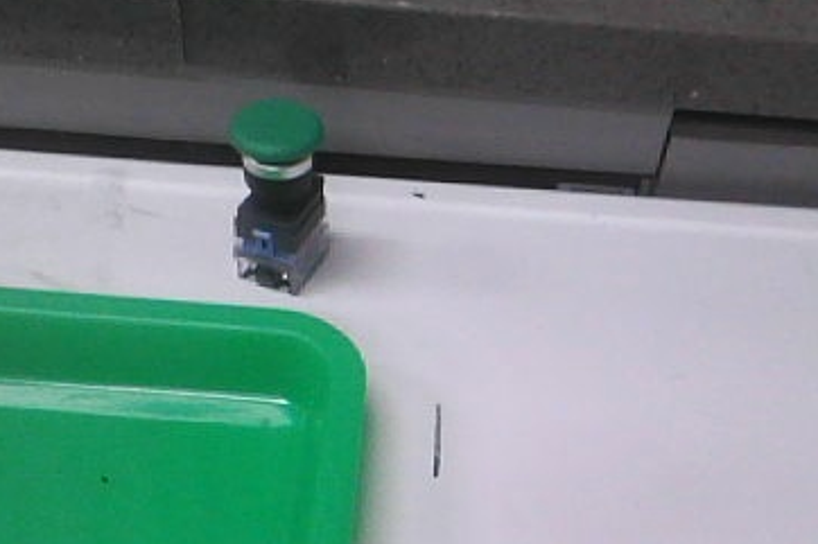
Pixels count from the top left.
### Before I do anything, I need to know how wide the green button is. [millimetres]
35 mm

